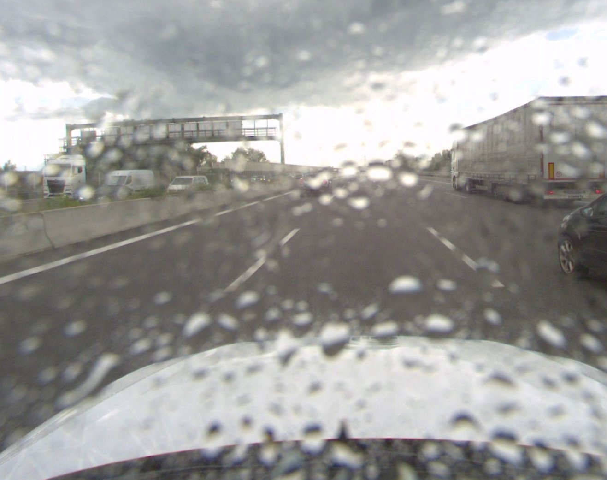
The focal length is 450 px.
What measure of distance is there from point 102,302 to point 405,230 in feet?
23.5

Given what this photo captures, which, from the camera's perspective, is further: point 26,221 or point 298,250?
point 26,221

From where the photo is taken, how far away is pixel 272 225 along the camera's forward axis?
13.2 m

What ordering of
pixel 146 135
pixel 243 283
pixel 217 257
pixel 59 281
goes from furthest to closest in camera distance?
pixel 146 135
pixel 217 257
pixel 59 281
pixel 243 283

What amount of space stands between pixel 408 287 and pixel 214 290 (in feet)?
8.32

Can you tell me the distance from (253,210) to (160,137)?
3939 cm

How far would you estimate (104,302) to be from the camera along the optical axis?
5888mm

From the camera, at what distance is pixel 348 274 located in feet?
21.7

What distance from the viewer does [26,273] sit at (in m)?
7.84

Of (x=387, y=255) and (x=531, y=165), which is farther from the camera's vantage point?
(x=531, y=165)

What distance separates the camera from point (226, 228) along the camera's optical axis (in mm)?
12951

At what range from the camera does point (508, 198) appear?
1865 centimetres

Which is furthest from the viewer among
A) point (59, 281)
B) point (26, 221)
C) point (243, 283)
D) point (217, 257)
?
point (26, 221)

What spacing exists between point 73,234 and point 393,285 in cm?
817

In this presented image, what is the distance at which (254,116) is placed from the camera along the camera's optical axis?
2019 inches

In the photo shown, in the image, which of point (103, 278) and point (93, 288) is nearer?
point (93, 288)

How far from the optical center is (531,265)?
21.9 feet

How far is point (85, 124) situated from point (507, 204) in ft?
168

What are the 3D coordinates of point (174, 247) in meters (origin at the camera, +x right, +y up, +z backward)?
(-2.61, -0.10, -9.83)

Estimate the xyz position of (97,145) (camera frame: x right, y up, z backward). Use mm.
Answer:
(-23158, 10776, -52940)

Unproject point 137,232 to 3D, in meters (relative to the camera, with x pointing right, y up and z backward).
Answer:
(-4.29, 0.27, -12.51)

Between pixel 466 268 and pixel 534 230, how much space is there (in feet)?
15.5

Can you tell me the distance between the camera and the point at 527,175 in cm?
1630
